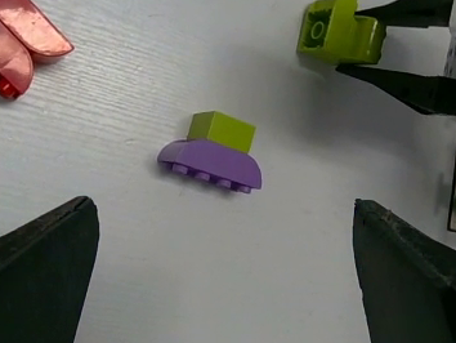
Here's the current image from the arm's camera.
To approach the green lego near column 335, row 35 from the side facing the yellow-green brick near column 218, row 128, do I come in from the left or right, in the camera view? left
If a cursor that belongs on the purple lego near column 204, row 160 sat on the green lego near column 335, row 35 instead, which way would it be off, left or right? right
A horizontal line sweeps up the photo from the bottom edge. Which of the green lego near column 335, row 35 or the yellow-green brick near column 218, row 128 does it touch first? the yellow-green brick
